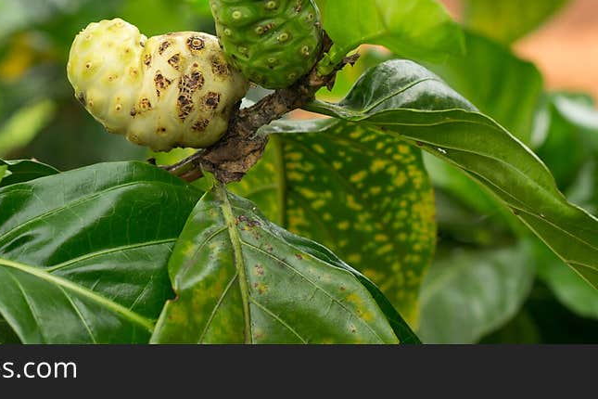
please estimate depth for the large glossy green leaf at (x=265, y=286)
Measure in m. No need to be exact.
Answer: 0.51m
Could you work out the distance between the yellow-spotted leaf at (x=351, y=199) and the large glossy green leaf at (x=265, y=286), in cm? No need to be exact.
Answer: 14cm
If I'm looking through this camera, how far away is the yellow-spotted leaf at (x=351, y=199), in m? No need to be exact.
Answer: 0.64m
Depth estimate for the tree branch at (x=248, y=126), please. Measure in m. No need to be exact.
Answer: 0.55m
